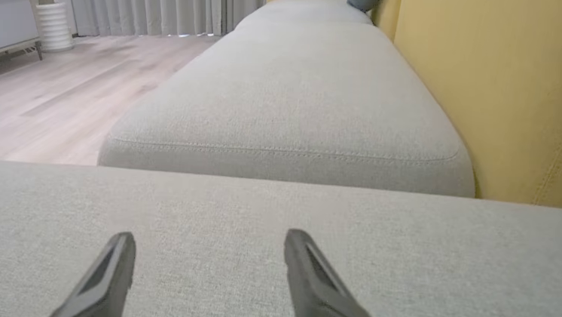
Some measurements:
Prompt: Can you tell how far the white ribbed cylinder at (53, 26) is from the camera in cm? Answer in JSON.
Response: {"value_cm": 294.6}

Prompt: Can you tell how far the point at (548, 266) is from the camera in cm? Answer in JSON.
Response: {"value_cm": 26.5}

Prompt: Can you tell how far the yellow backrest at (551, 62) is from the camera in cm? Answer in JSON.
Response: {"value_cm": 46.6}

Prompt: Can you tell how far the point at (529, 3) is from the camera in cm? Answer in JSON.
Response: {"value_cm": 53.1}

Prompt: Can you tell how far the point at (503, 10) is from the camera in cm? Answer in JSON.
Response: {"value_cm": 60.1}

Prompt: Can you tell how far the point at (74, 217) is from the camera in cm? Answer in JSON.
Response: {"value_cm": 28.0}

